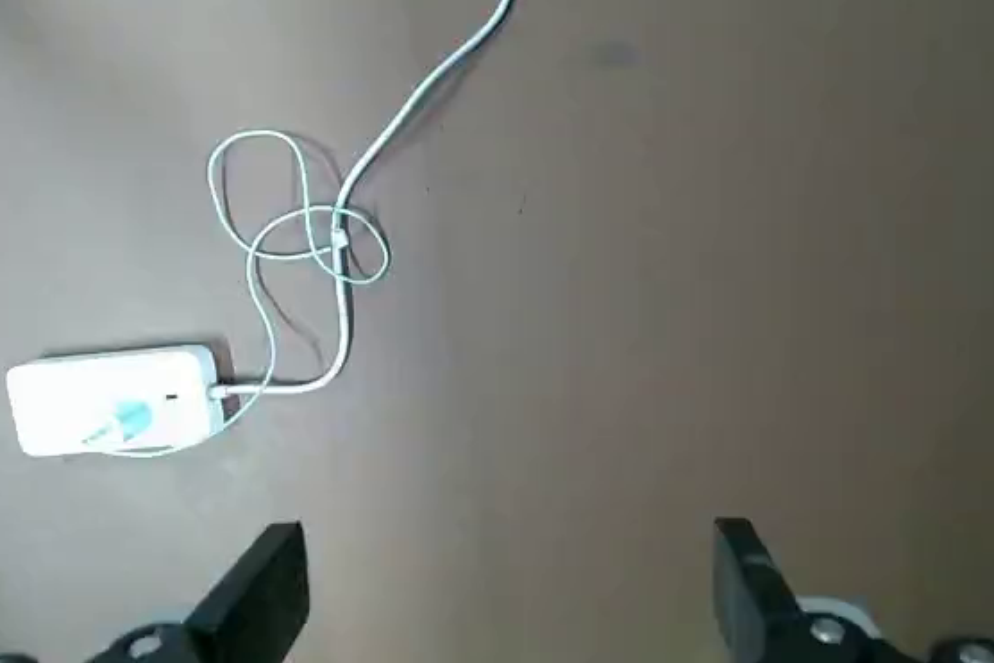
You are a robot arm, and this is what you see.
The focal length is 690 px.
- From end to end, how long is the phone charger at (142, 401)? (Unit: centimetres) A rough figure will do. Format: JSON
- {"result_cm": 19}
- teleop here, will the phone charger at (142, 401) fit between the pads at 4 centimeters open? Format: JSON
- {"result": false}
